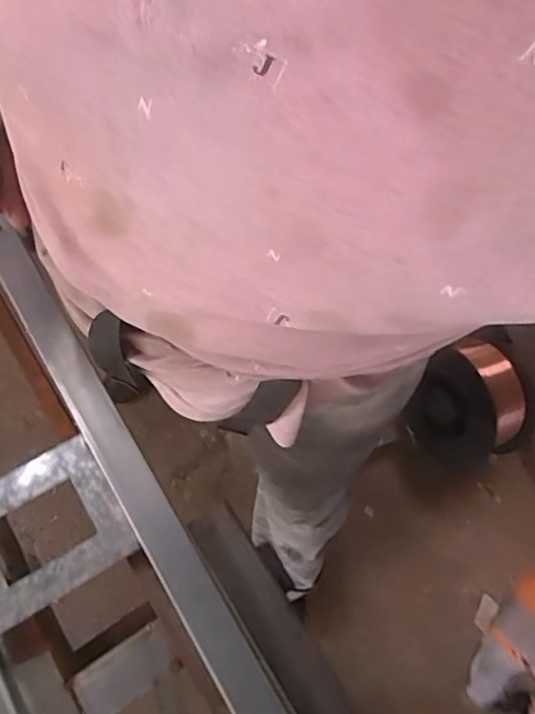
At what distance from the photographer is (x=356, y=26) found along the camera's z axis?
19.7cm

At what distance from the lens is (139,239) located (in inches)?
12.89

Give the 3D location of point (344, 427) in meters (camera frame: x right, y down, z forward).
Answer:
(0.075, 0.072, 0.642)

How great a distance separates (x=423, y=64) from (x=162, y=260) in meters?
0.176

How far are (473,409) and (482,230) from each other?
36.74 inches

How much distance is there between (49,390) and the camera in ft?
1.984

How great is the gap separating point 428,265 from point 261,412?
0.268 metres

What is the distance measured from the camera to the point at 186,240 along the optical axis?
313 millimetres

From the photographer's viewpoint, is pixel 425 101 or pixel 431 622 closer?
pixel 425 101

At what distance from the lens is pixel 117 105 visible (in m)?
0.258

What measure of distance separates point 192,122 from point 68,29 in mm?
65

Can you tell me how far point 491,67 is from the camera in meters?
0.194

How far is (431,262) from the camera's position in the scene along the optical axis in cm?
25.7

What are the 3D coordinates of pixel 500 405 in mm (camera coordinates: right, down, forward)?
(394, 82, 1103)

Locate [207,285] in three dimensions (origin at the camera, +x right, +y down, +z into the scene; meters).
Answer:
(-0.035, -0.040, 0.328)

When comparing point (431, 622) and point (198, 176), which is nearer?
point (198, 176)

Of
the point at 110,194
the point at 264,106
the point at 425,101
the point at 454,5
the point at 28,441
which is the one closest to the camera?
the point at 454,5

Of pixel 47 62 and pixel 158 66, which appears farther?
pixel 47 62

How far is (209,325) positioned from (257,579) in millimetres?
331

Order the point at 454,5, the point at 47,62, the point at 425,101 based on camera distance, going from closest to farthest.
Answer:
1. the point at 454,5
2. the point at 425,101
3. the point at 47,62

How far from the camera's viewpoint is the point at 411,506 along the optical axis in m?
1.374

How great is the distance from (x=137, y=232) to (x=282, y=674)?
0.435 metres

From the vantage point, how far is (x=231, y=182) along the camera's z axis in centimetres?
26.4
